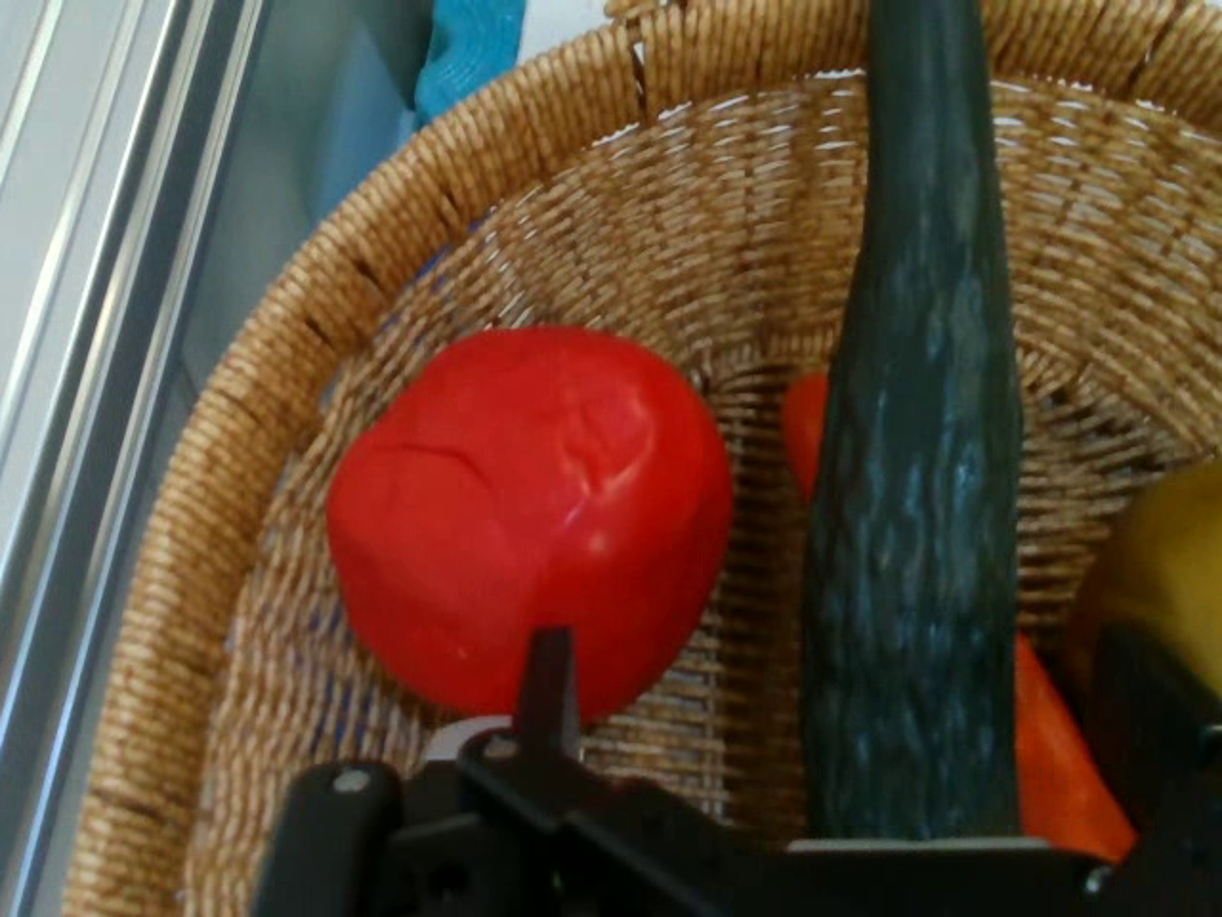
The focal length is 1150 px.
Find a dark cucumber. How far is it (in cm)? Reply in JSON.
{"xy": [917, 480], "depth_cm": 18.4}
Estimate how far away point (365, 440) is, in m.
0.213
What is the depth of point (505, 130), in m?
0.225
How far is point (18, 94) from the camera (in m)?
0.384
